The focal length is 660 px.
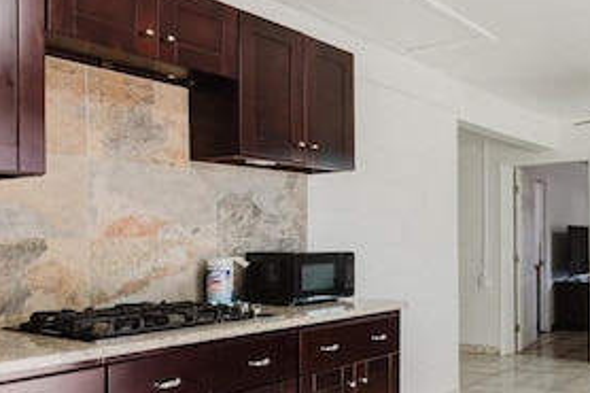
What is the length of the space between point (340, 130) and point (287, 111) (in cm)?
42

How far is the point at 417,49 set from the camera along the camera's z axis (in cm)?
441

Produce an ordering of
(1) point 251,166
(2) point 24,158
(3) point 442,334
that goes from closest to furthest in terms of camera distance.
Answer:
(2) point 24,158 → (1) point 251,166 → (3) point 442,334

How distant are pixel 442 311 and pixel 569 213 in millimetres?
5413

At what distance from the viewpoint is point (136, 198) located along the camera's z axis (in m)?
3.03

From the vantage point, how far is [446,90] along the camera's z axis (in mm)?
5033

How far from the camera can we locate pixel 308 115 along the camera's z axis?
3.38 meters

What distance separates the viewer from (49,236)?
2.75m

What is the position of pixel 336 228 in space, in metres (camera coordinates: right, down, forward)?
(0.26, 0.20, 3.96)

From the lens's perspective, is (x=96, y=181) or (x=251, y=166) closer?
(x=96, y=181)

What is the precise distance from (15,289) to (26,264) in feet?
0.34

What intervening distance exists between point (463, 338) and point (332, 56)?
4.58m

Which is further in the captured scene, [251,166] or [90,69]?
[251,166]

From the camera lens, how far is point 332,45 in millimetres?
3849

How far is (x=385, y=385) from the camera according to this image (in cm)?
326

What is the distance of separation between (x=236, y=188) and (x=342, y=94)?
0.77 metres

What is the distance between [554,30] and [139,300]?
286cm

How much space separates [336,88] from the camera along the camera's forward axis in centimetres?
357

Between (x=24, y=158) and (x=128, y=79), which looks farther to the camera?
(x=128, y=79)

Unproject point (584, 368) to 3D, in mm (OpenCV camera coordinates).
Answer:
(2878, 1705, 6079)

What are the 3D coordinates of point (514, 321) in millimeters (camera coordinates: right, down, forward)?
(2456, 1396, 6990)

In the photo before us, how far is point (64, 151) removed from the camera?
2816 mm

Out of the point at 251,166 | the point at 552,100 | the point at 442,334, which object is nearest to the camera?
the point at 251,166
